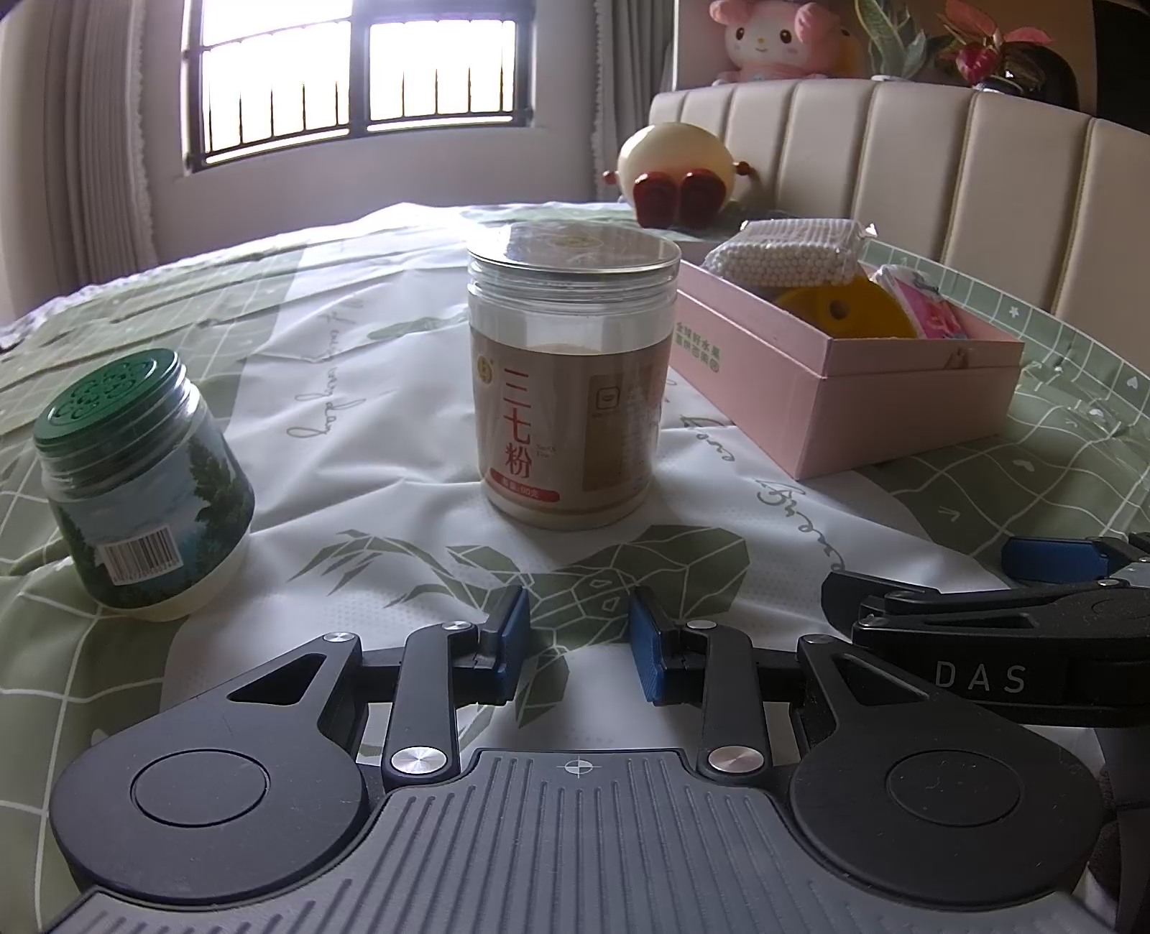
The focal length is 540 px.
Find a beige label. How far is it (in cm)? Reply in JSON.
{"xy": [571, 374], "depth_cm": 15.4}
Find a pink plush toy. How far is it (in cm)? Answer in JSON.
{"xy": [775, 34], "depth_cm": 92.6}
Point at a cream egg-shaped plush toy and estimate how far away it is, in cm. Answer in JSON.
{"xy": [677, 174], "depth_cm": 82.2}
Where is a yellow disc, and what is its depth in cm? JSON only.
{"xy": [849, 304], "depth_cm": 26.4}
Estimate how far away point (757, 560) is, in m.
0.176
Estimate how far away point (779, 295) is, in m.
0.264
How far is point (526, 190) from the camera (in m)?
1.924
